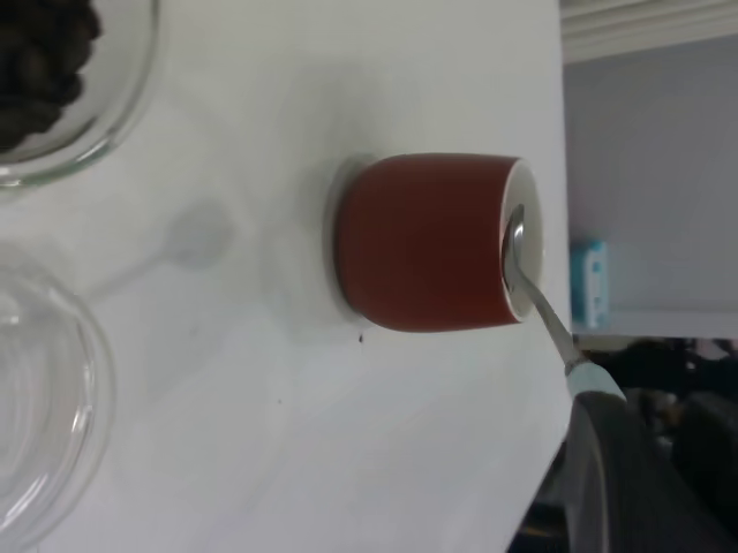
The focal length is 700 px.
Query: Is the camera more than 700 mm away from the red cup at pixel 421,243? (Y/N)
Result: N
Query: I'd like the distance from the camera to point 310,339. (Unit: millimeters) A rough figure will do. Leave out the unit.
Result: 337
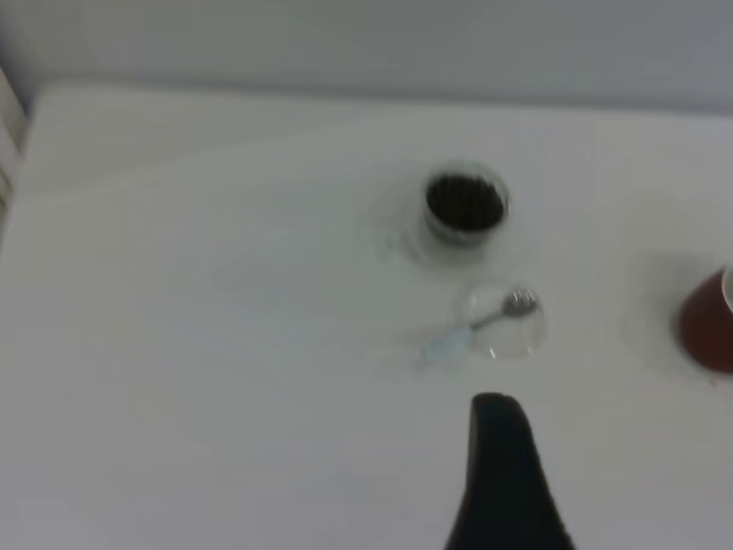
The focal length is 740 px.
Query: Is the camera more than 600 mm away from point 175,76? (Y/N)
Result: Y
Query: I'd like the distance from the camera to the red cup at pixel 717,329. (Unit: millimeters) A rough figure will do. Leave out the unit.
Result: 659
